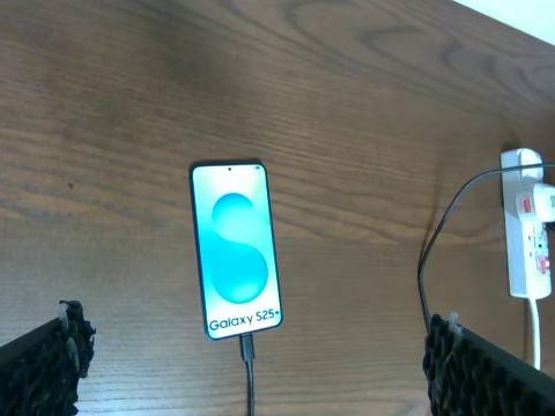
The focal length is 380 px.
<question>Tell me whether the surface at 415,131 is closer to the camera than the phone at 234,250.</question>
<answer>No.</answer>
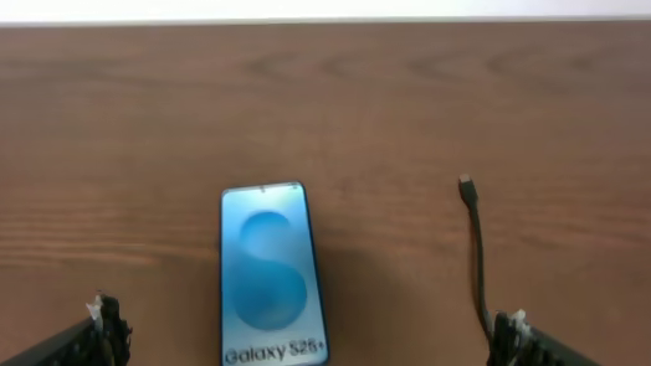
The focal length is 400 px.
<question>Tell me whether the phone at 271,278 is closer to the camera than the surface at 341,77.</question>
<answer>Yes.</answer>
